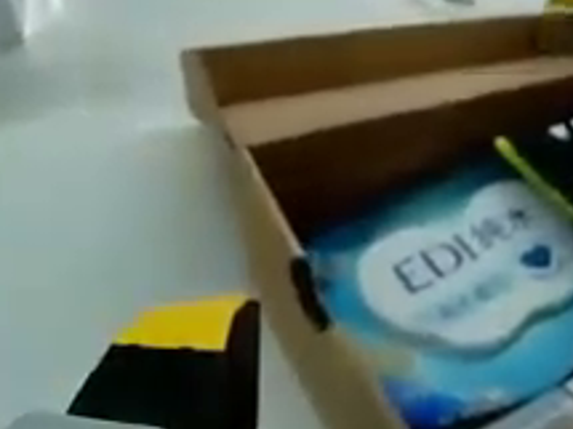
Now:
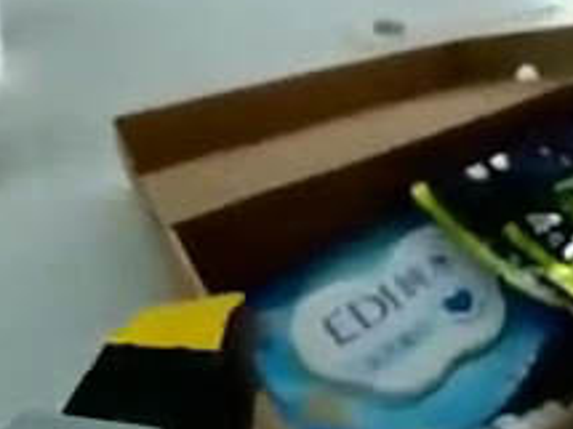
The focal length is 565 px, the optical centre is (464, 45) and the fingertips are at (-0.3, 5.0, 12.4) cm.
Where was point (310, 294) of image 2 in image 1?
[380, 239]
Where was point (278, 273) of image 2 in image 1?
[348, 216]
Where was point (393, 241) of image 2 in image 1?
[470, 192]
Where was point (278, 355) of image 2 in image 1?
[344, 299]
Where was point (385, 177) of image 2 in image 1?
[469, 125]
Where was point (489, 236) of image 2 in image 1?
[572, 193]
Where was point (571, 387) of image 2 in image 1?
out of view
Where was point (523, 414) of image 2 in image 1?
out of view
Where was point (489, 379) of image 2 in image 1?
[565, 338]
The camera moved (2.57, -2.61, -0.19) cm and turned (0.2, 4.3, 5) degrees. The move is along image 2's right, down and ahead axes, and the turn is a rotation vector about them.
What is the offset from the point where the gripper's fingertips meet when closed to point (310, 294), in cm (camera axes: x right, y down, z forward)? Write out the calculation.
In image 1: (380, 239)
Lens distortion: too large to triangulate
Depth by eye ≈ 24.4 cm
Right of the camera ≈ -7.4 cm
Down from the camera ≈ 11.9 cm
Offset = (right, down, depth) - fingertips = (-7.4, 11.9, 24.4) - (-0.3, 5.0, 12.4) = (-7.1, 6.9, 12.0) cm
Is that point where the fingertips would close? no
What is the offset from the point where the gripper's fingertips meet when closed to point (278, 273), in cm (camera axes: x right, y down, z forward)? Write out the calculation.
In image 1: (348, 216)
Lens distortion: too large to triangulate
Depth by eye ≈ 25.1 cm
Right of the camera ≈ -9.1 cm
Down from the camera ≈ 11.2 cm
Offset = (right, down, depth) - fingertips = (-9.1, 11.2, 25.1) - (-0.3, 5.0, 12.4) = (-8.8, 6.2, 12.7) cm
Is that point where the fingertips would close? no
